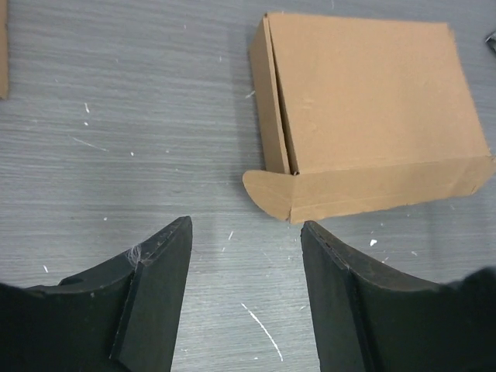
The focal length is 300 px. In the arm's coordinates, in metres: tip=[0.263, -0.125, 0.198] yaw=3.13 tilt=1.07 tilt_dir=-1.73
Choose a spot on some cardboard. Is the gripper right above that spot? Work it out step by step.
Cardboard: at (370, 128)
Going straight down, the gripper lands at: (199, 230)
Gap right in the image ≈ 0.172 m
Gap up in the image ≈ 0.111 m
Image right, in the arm's axes = (cos(yaw), sin(yaw)) = (cos(3.13), sin(3.13)) = (-1.000, 0.012)
Image up, in the arm's axes = (-sin(yaw), cos(yaw)) = (-0.012, -1.000)
Move = gap right * image right + gap up * image up = 0.172 * (-1.000, 0.012) + 0.111 * (-0.012, -1.000) = (-0.173, -0.109) m
New position = tip + move = (0.263, -0.125) + (-0.173, -0.109) = (0.090, -0.234) m
Length of the move = sqrt((-0.173)^2 + (-0.109)^2) = 0.204 m
Lined up (within 0.02 m)? 0.204 >= 0.02, so no
